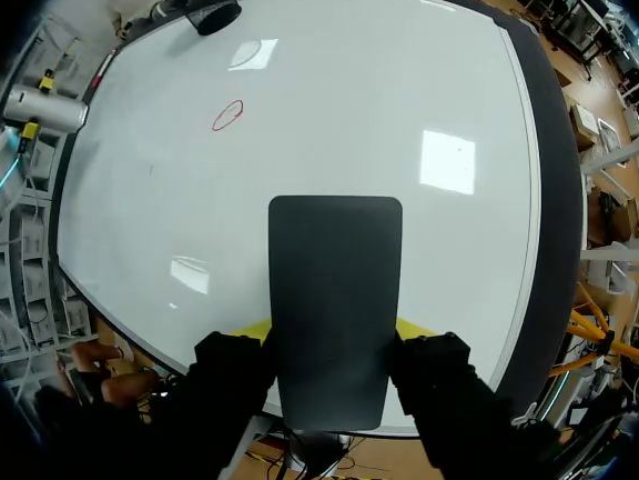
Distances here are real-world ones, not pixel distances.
Operator: Work out how far the spot at x=188, y=292 is from the spot at x=378, y=248.
Robot: 22.1 cm.
Operator: Work out how far the spot at x=496, y=143 is from the spot at x=213, y=247.
Robot: 30.3 cm.
Operator: Work out how far the spot at x=453, y=270 is from the spot at x=407, y=319.
Robot: 5.8 cm.
Operator: How far back from the lens is the spot at x=407, y=319?
Robot: 18.4 cm.
